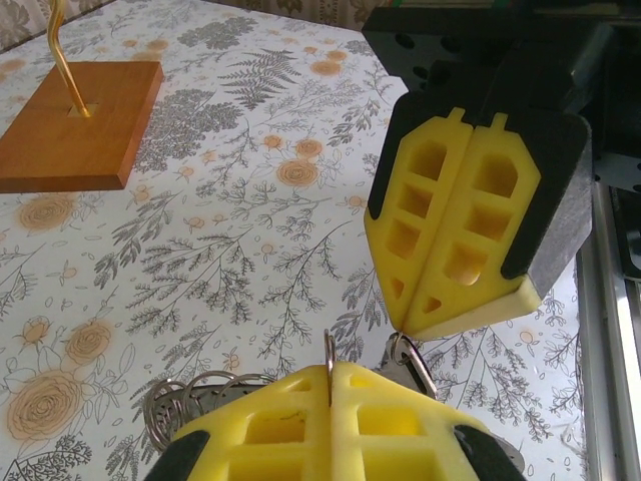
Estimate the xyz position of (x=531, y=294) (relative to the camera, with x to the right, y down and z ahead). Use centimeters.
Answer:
(5.4, 1.4, 10.1)

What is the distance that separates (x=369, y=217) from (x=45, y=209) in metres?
0.33

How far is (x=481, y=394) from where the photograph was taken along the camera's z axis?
0.25m

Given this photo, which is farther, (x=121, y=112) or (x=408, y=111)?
(x=121, y=112)

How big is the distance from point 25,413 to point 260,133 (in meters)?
0.30

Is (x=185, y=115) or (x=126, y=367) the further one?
(x=185, y=115)

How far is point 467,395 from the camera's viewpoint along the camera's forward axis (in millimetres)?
245

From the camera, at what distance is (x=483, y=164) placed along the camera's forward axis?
0.10m

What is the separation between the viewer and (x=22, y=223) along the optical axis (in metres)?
0.32

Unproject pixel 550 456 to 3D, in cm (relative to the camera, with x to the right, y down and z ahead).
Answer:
(13.1, 12.5, 22.4)

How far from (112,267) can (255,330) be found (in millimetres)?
125

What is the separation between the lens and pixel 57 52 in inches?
13.86

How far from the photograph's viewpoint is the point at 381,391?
0.08 meters

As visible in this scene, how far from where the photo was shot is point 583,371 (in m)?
0.26

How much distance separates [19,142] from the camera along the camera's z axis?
36.1 cm

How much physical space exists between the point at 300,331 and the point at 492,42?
21.3cm

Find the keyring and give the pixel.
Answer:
(185, 401)

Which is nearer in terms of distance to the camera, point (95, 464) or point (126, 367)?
point (95, 464)
